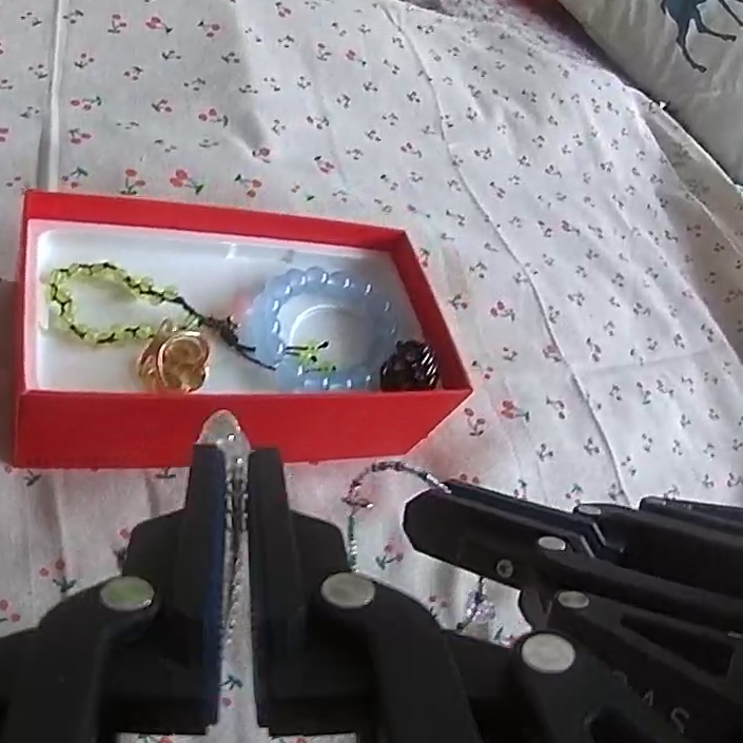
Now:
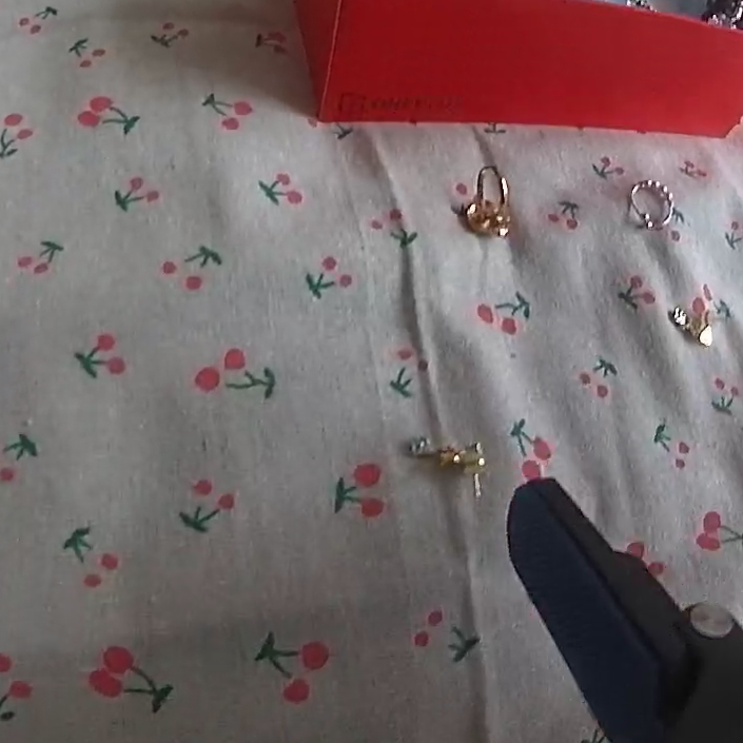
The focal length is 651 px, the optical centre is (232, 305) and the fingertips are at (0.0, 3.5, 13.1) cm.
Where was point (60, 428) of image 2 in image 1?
out of view
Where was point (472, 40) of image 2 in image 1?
[135, 425]
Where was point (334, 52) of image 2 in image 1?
[18, 432]
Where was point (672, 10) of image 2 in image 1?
[356, 358]
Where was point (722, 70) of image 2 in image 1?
[394, 417]
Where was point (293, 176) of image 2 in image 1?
out of view
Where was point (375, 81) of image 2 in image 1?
[55, 451]
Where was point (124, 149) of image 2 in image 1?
out of view
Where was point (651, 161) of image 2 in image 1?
[313, 495]
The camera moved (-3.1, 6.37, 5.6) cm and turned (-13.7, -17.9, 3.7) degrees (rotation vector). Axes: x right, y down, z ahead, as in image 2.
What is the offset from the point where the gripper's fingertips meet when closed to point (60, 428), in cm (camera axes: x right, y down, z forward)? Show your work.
Same point in image 1: out of view, so can't triangulate
Depth ≈ 14.9 cm
Right of the camera ≈ -4.1 cm
Down from the camera ≈ 2.9 cm
From the fingertips = (right, down, depth) - fingertips = (-4.1, 2.9, 14.9) - (0.0, 3.5, 13.1) = (-4.1, -0.6, 1.8) cm
Between the fingers? no
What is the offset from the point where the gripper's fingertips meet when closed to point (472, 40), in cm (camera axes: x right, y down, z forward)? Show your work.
Same point in image 1: (135, 425)
Lens distortion: too large to triangulate
Depth ≈ 16.6 cm
Right of the camera ≈ 6.9 cm
Down from the camera ≈ -7.6 cm
From the fingertips = (right, down, depth) - fingertips = (6.9, -7.6, 16.6) - (0.0, 3.5, 13.1) = (6.9, -11.1, 3.5) cm
Between the fingers? no
